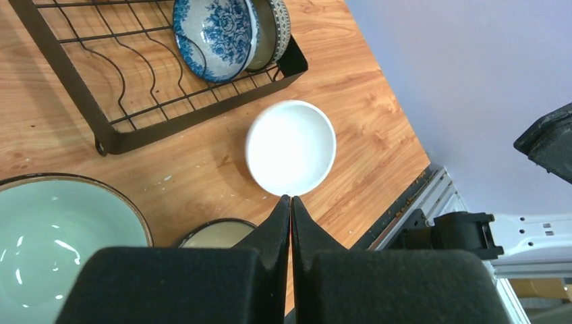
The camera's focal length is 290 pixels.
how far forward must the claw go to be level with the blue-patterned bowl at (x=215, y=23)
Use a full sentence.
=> Looking down the gripper's axis, the fingertips are behind the blue-patterned bowl at (x=215, y=23) by 28.9 centimeters.
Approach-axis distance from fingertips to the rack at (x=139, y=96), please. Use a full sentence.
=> The fingertips would come level with the rack at (x=139, y=96) after a forward move of 18.5 centimeters.
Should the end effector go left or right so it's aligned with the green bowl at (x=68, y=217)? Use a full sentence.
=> To center on the green bowl at (x=68, y=217), the arm must translate left.
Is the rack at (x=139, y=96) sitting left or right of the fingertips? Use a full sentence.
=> With respect to the fingers, the rack at (x=139, y=96) is located on the left.
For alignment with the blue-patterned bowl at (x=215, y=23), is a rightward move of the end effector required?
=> Nope
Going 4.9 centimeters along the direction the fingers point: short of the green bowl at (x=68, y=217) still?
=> Nope
